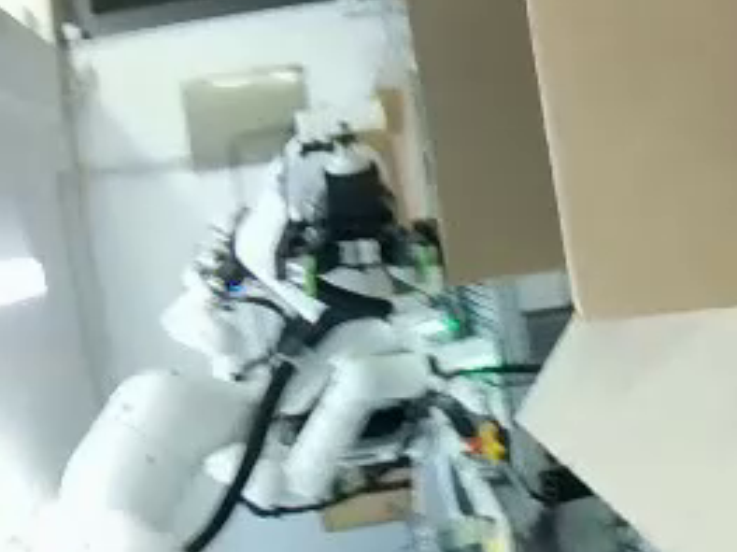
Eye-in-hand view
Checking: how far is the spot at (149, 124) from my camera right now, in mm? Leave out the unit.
6070
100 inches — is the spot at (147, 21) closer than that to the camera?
No.
